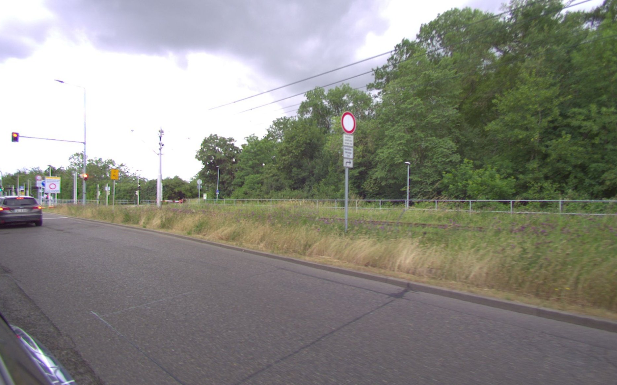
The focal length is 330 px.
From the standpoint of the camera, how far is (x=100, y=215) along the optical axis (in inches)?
817

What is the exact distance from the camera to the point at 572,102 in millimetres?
23162

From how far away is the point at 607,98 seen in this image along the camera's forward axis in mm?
19053

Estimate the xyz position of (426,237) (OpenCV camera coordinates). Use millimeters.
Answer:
(2556, 949, 7172)

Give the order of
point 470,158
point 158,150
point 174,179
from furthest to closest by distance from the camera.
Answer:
point 174,179
point 158,150
point 470,158

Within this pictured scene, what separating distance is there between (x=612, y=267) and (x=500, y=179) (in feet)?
64.1

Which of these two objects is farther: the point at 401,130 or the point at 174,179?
the point at 174,179

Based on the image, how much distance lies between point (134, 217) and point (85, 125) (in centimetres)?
1666

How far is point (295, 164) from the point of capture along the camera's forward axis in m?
40.7

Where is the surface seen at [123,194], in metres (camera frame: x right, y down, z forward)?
(-36.37, 0.42, 63.91)

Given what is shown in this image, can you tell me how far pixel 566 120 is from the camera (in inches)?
828

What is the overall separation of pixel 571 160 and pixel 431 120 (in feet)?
29.6

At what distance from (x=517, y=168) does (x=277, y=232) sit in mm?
21297

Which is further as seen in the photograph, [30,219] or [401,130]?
[401,130]

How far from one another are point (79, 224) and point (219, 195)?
100 feet

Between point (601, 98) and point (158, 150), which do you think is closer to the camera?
point (601, 98)

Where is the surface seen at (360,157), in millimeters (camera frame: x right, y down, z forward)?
(5270, -3424, 33561)

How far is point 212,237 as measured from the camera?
10.3 metres

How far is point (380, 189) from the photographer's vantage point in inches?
1252

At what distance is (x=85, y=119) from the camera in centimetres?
2723

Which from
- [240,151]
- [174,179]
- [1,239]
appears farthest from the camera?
[174,179]

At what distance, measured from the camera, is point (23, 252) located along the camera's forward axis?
27.9 ft

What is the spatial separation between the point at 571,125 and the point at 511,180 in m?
6.37
